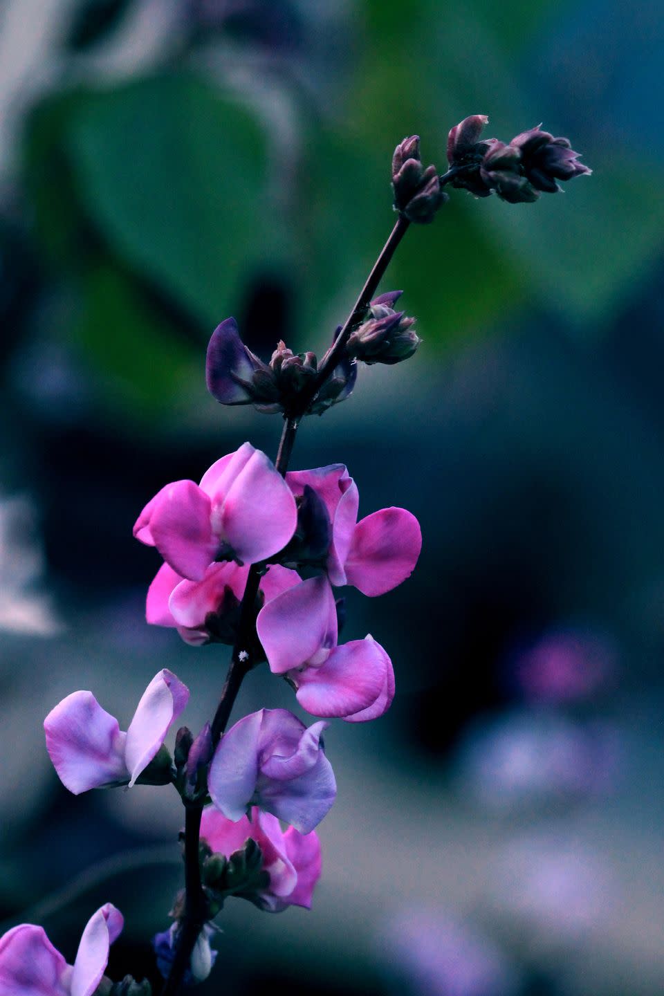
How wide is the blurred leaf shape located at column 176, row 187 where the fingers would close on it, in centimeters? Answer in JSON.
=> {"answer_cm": 7.1}
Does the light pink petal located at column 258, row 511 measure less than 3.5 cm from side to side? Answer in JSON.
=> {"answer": true}
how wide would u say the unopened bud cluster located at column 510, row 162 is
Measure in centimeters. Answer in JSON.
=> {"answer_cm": 1.0}
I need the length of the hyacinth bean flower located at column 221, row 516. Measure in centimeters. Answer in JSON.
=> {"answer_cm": 2.2}
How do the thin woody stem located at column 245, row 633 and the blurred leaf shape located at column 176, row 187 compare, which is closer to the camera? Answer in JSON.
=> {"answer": "thin woody stem"}
